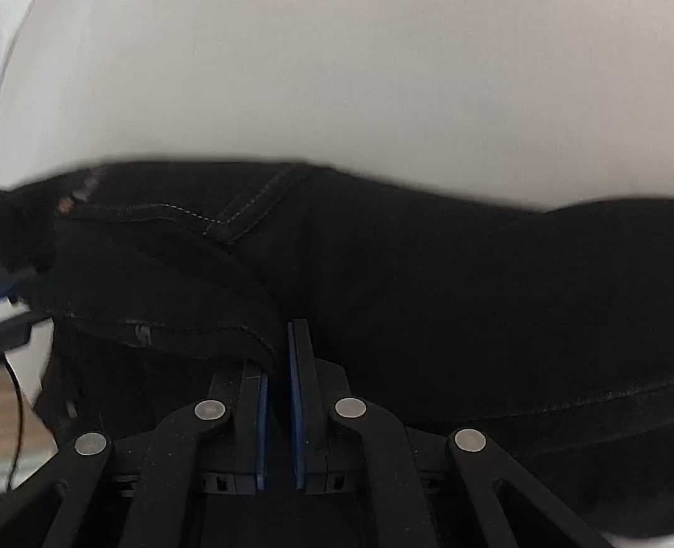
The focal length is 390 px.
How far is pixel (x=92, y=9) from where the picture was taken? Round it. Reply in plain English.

27 cm, roughly.

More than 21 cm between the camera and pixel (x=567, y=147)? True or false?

false

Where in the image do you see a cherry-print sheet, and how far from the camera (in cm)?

This image doesn't seem to have a cherry-print sheet in it.

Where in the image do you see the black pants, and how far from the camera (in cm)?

(x=476, y=306), 14 cm

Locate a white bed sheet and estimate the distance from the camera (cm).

(x=351, y=18), 15 cm

